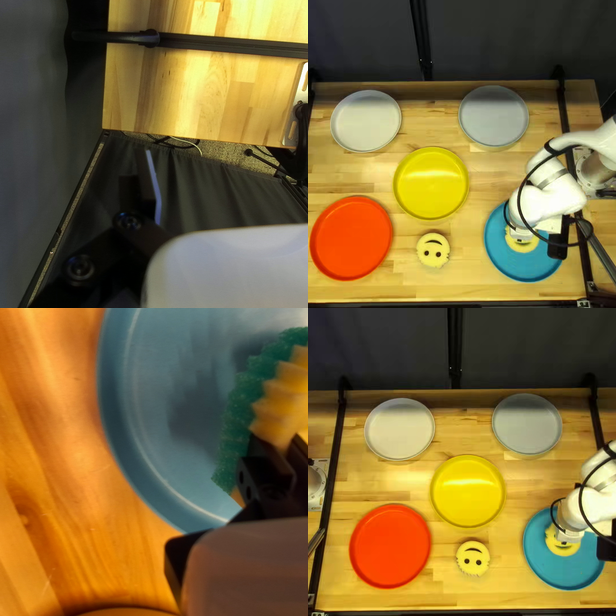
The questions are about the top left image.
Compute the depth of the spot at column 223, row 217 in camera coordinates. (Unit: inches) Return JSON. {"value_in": 37.6}
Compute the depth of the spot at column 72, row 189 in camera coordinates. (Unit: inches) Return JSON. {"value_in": 31.0}
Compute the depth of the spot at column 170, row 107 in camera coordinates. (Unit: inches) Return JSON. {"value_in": 20.5}
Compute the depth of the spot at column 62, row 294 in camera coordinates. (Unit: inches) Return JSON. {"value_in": 3.3}
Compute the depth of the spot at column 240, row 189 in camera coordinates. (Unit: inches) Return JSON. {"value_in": 44.1}
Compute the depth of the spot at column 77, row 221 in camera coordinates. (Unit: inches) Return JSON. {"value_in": 28.5}
